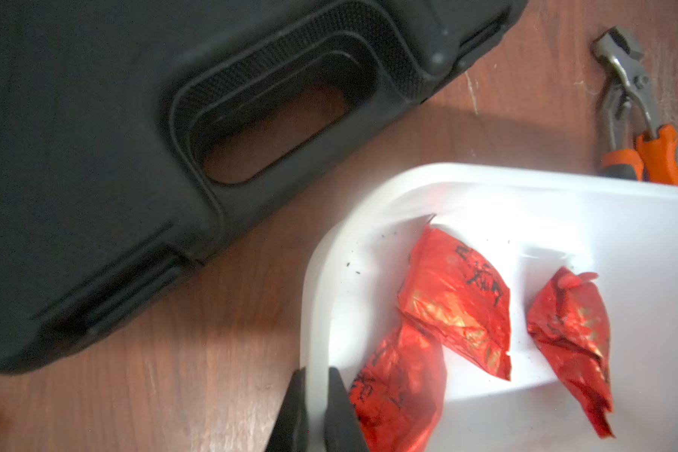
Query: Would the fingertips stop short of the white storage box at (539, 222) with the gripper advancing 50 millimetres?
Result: Yes
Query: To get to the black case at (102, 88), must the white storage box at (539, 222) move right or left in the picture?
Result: left
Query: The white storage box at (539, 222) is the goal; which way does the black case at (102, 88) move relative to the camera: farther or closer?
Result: farther
